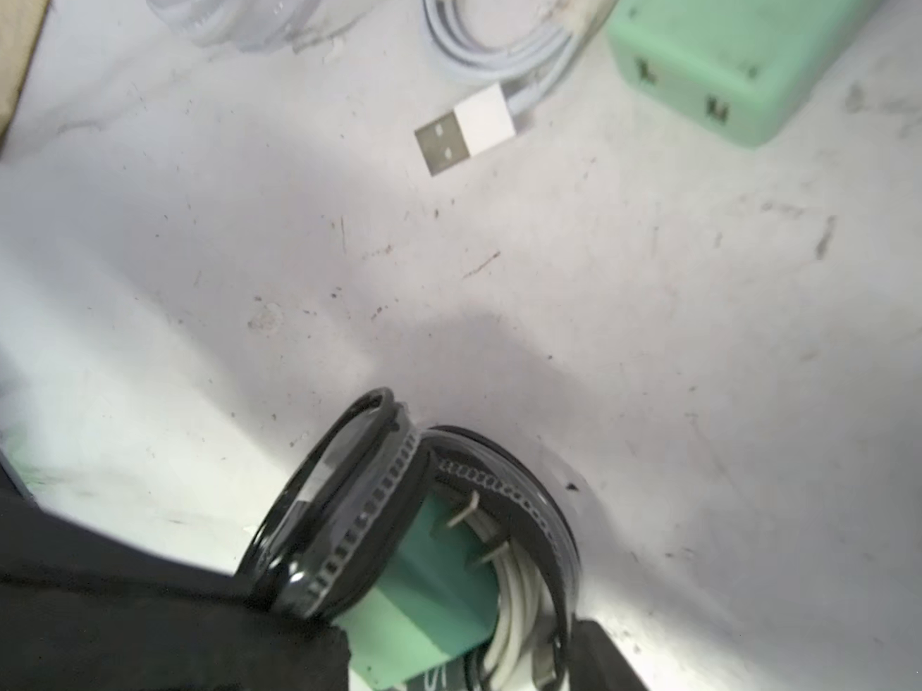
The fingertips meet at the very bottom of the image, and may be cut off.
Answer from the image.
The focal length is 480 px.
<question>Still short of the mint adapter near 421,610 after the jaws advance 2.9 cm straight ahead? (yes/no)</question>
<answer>No</answer>
